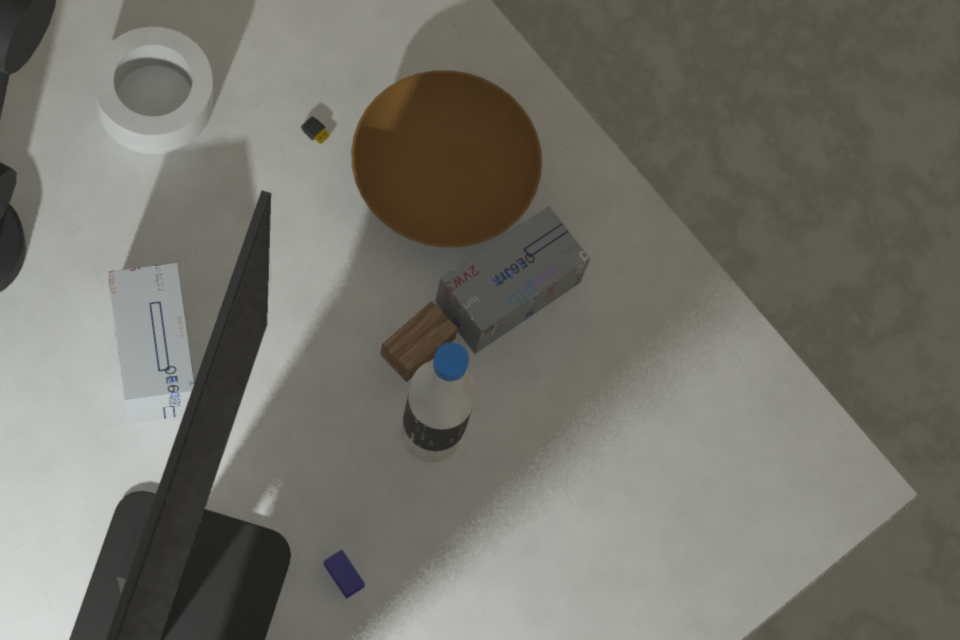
Input: What is the Euclidean distance between the plug @ 315,130 and the bowl @ 446,158? I need it in centimetres. Round it.
Output: 13
Input: What is the Euclidean distance between the box @ 151,341 and the spot at 410,191? I need it in centimetres. Round it.
Output: 31
Input: What is the Euclidean distance between the spot at 62,258 and the block @ 344,574? I need it in centimetres. Round it.
Output: 41
